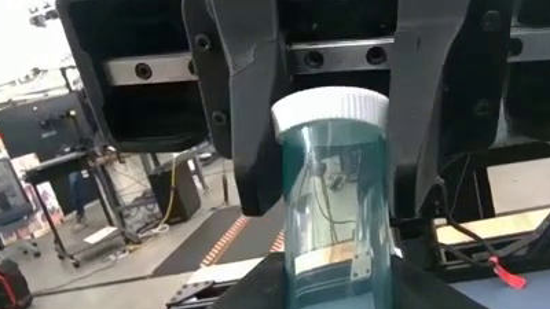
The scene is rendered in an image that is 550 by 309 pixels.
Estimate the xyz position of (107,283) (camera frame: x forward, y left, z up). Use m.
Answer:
(3.257, 1.232, -0.954)

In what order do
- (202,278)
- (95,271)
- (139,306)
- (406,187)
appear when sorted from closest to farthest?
(406,187) < (202,278) < (139,306) < (95,271)

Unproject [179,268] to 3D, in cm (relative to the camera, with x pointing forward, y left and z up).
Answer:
(314.0, 67.9, -81.3)

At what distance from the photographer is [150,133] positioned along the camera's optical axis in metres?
0.181

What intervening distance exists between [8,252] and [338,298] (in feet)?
15.738

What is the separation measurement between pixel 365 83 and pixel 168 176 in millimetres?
4238

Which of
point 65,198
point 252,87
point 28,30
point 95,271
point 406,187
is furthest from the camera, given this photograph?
point 28,30

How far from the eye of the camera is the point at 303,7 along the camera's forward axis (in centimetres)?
14.9

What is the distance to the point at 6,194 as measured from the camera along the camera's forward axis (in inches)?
153.43

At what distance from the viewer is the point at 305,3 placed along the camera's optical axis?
148 mm

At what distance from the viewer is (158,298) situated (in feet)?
8.976

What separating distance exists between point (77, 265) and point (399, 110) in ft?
13.985

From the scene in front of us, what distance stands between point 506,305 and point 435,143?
450 millimetres

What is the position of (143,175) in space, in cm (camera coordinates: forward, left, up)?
(437.5, 127.1, -20.6)

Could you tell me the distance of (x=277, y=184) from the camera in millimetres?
92

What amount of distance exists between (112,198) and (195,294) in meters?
3.643

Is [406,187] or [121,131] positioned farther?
[121,131]

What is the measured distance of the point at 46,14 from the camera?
451.0cm

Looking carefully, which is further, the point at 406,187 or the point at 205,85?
the point at 205,85

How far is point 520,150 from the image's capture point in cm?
83.2

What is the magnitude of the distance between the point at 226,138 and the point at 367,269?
0.257 ft

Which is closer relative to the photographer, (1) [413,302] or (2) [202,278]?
(1) [413,302]

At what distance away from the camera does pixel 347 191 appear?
0.085 metres
